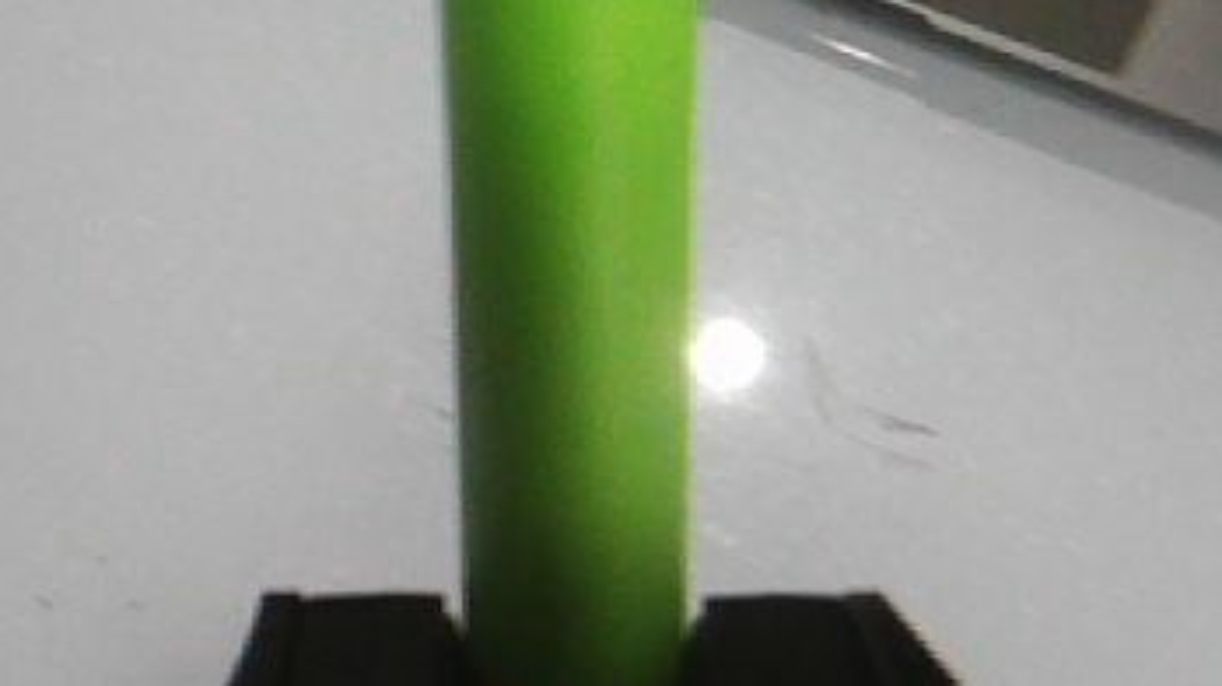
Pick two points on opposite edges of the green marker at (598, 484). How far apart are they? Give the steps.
Real size ≈ 1.3 cm
Endpoints: (463, 484), (684, 484)
Apparent size = 684 - 463 = 221 px
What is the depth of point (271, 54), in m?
0.401
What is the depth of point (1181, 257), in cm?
35.9
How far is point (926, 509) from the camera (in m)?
0.332
